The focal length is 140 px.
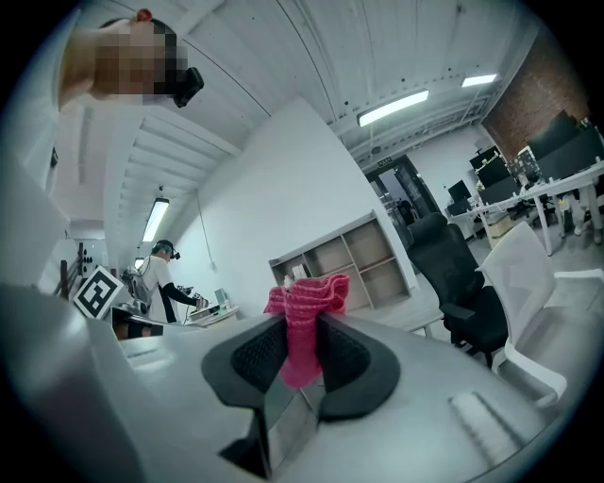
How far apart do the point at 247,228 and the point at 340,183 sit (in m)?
0.997

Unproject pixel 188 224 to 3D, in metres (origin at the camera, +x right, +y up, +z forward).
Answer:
(-1.889, 0.275, 2.006)

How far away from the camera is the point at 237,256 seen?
1.492 meters

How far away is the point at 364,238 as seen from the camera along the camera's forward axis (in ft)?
3.212

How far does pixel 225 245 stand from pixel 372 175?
3.662m

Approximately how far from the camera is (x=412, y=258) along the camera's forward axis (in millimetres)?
892

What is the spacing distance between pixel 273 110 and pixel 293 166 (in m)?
0.933

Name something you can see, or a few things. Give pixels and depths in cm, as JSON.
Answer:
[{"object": "red cloth", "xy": [307, 303], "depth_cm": 9.7}]

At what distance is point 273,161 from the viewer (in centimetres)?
131.2

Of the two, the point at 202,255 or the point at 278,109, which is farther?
the point at 202,255

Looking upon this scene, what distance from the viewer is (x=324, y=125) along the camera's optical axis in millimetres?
1102

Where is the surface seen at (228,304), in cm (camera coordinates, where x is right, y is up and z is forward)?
(-83.4, -72.0, 145.5)

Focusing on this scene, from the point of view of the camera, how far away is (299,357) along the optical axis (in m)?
0.095

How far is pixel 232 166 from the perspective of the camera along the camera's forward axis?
1567mm

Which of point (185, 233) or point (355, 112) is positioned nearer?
point (355, 112)

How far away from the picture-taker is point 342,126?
68.64 inches

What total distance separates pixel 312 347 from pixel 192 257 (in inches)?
98.70
